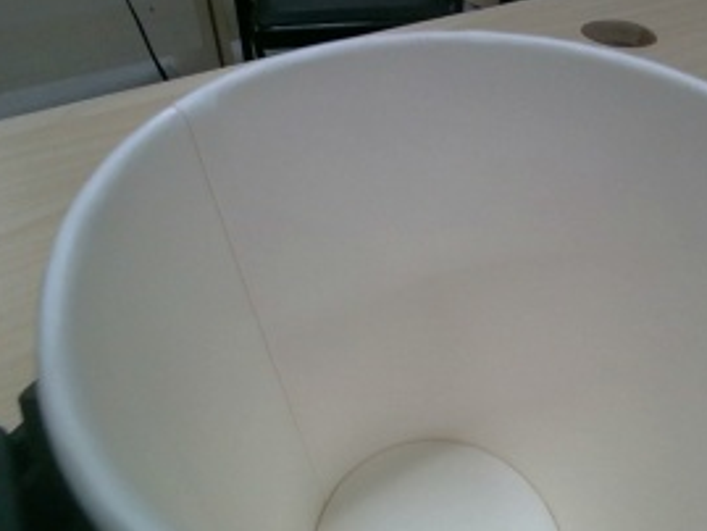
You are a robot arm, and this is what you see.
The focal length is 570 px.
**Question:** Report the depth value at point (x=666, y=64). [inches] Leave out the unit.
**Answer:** 13.1

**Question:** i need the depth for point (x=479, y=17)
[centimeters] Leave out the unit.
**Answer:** 39.6

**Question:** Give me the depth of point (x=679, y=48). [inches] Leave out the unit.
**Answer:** 13.7

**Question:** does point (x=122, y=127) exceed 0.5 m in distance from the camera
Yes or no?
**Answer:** no

